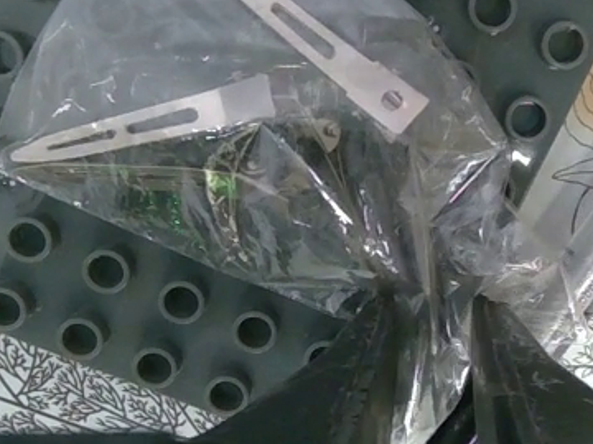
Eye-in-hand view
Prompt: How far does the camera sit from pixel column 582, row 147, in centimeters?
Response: Maybe 14.7 cm.

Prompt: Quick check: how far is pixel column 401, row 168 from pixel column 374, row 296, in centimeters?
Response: 2.6 cm

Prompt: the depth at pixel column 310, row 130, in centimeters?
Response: I'd estimate 12.8 cm.

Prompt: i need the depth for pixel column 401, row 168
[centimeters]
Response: Roughly 12.9 cm from the viewpoint.

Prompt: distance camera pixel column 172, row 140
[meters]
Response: Looks like 0.131 m.

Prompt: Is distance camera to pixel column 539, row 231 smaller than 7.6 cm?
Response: No

